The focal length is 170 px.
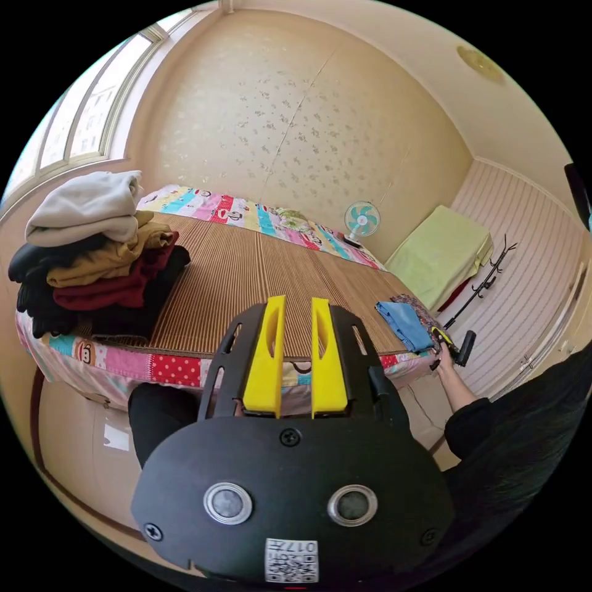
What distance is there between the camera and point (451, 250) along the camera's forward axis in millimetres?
1867

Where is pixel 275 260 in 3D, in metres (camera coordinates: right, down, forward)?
(-0.131, -0.239, 0.953)

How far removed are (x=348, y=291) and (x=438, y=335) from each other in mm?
770

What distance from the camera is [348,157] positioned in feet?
5.041

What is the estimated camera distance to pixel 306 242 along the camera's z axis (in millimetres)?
1402

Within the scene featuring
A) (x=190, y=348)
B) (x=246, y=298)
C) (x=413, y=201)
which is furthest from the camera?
(x=413, y=201)

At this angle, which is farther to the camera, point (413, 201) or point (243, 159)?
point (413, 201)

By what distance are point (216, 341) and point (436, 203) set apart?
3.467 metres

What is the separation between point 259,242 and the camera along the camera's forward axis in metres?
1.046

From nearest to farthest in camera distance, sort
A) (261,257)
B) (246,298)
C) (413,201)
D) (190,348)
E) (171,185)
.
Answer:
1. (190,348)
2. (246,298)
3. (261,257)
4. (171,185)
5. (413,201)

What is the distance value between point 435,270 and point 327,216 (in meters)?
1.736

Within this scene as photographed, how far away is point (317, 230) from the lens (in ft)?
5.945

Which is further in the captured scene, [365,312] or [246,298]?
[365,312]

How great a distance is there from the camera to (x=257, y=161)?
1.430 meters

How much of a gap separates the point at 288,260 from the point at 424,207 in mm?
2657

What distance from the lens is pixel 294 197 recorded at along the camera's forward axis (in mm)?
1781

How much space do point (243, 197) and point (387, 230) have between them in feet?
6.780

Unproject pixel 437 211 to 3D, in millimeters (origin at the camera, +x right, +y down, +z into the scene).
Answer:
(2222, -1464, 2030)

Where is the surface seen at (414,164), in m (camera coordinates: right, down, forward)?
(1.584, -1.908, 1.610)

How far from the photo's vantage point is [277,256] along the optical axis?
1003 mm

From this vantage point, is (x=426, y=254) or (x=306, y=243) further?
(x=426, y=254)

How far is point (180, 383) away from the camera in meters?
0.346

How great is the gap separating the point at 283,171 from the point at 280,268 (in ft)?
4.571
